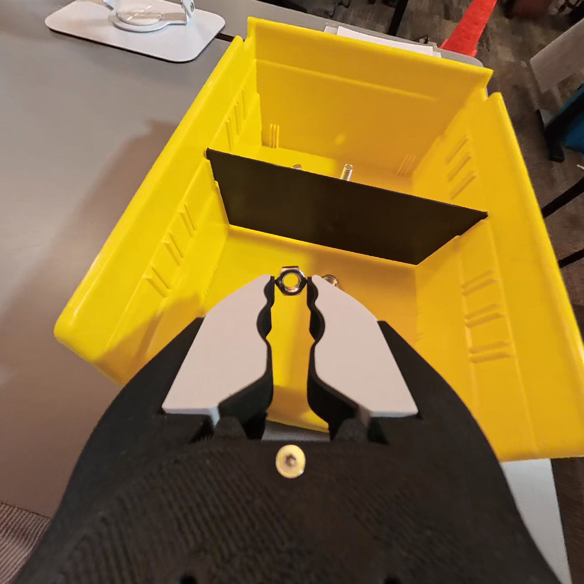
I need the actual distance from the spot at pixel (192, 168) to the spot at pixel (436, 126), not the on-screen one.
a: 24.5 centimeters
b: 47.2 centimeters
a
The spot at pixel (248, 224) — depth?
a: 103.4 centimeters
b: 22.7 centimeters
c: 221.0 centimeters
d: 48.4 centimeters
b
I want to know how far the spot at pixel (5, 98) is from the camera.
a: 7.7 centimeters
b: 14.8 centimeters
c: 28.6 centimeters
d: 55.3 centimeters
c
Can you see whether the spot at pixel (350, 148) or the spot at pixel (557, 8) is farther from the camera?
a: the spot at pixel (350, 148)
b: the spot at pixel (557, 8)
b
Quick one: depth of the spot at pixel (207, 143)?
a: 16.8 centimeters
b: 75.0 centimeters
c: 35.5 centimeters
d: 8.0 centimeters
a
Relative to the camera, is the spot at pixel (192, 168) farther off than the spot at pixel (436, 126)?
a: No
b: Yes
a
